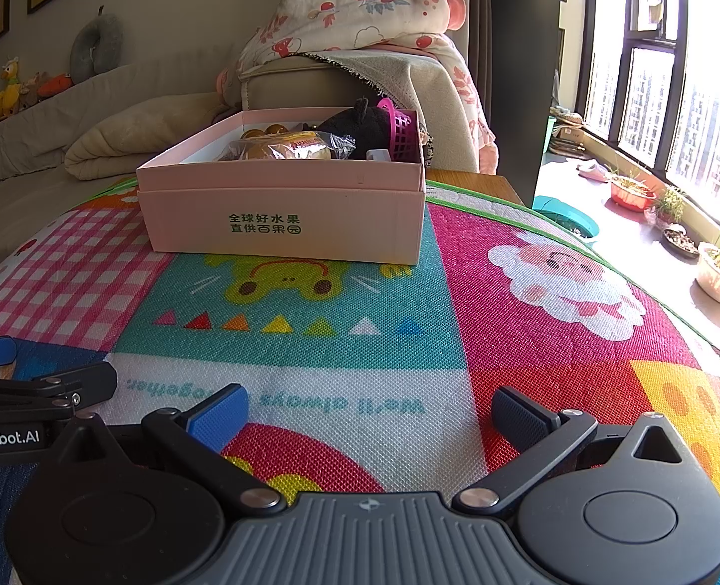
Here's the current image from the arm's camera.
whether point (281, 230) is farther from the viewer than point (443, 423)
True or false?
true
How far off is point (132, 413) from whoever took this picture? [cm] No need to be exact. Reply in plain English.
The depth of point (132, 413) is 14 centimeters.
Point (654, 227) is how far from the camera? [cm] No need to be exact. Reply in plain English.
The z-distance from the camera to point (654, 227) is 158 centimeters.
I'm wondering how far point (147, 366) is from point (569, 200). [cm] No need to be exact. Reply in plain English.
Measured point to point, point (569, 200) and point (147, 366) are 212 centimeters apart.
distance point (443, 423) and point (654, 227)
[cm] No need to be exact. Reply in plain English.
Measured point to point, point (443, 423) and point (654, 227) are 220 centimeters apart.
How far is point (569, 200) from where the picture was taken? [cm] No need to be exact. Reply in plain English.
Relative to the camera, point (569, 200) sits at a depth of 178 centimeters.
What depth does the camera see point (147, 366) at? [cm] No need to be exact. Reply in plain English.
From where the picture was taken, point (147, 366) is about 17 centimeters away.
